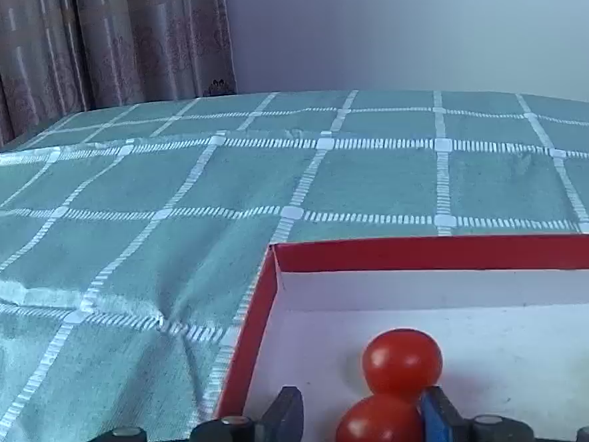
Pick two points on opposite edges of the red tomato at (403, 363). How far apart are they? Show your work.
Actual size ≈ 2.7 cm
Opposite edges: (363, 355), (441, 371)
Apparent size = sqrt((441 - 363)^2 + (371 - 355)^2) = 80 px
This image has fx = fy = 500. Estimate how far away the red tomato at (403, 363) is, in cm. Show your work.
Distance = focal length * actual size / apparent size = 500 * 2.7 / 80 = 16.9 cm
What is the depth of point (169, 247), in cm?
26.7
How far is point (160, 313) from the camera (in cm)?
22.1
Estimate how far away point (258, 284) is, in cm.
18.5
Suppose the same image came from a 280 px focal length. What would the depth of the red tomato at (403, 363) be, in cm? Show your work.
Distance = focal length * actual size / apparent size = 280 * 2.7 / 80 = 9.4 cm
